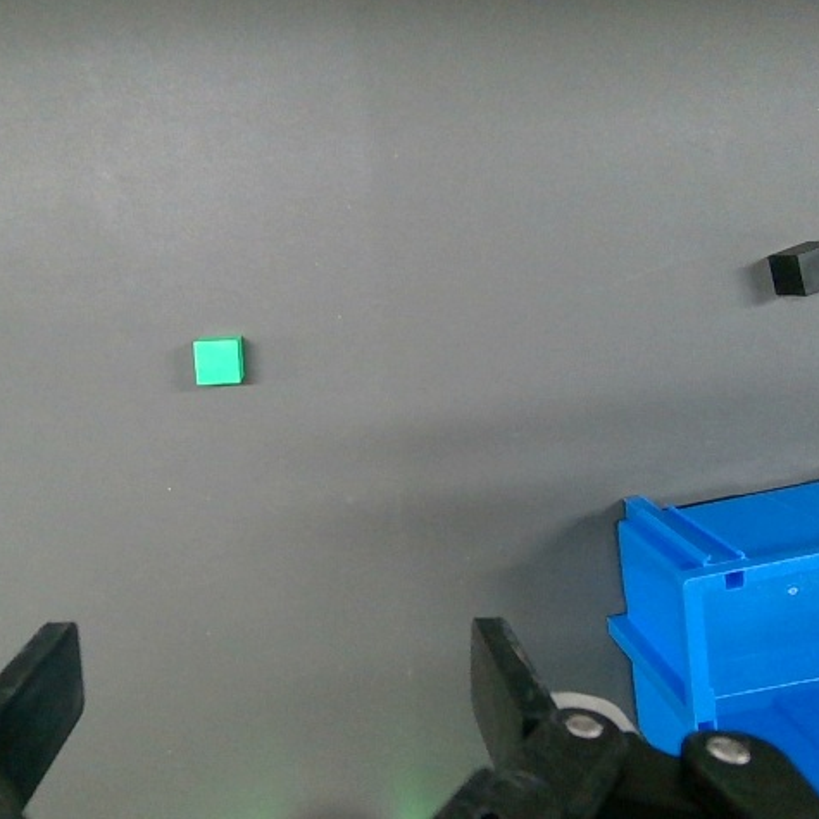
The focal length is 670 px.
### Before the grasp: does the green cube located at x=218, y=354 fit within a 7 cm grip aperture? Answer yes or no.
Yes

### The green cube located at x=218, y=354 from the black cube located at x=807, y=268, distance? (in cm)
48.5 cm

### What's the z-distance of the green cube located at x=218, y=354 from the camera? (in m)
0.552 m

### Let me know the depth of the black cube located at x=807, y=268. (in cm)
53.7 cm

